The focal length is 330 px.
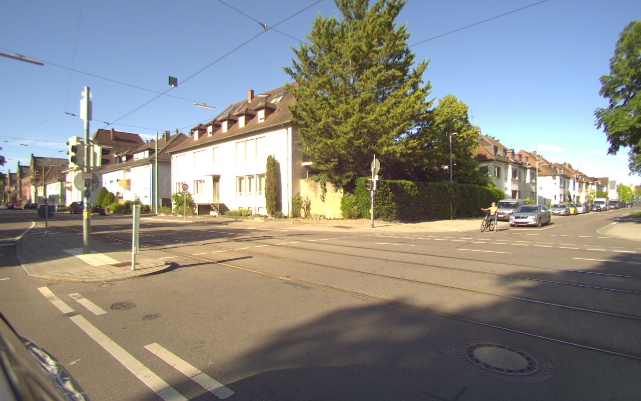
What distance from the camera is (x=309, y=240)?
520 inches

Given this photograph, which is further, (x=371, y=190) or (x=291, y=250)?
(x=371, y=190)

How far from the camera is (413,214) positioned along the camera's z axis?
2369 cm

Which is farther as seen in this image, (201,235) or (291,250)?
(201,235)

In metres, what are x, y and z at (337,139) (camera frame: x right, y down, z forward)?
(1.36, -3.63, 20.91)

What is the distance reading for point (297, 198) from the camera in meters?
26.4

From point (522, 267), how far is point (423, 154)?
16058mm

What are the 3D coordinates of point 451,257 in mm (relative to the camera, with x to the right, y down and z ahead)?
(3596, 1495, 8832)

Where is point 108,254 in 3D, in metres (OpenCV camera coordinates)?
(-5.78, 1.50, 9.29)

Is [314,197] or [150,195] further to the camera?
[150,195]

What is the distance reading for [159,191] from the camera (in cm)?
4647

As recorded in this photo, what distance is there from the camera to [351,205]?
22949 mm

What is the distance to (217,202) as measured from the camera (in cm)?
3446

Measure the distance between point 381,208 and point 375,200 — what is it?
212cm

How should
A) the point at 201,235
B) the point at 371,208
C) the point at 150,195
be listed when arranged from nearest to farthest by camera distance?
1. the point at 201,235
2. the point at 371,208
3. the point at 150,195

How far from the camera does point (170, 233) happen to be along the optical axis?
1658 cm

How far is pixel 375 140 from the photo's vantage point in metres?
21.9

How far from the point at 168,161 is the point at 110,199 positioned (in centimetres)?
1486

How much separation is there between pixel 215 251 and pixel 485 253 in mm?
7941

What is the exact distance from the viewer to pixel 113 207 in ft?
167

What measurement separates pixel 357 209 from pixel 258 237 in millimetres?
9653

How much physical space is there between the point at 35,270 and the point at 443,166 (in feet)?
130

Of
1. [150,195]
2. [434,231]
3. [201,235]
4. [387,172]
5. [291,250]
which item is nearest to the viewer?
[291,250]
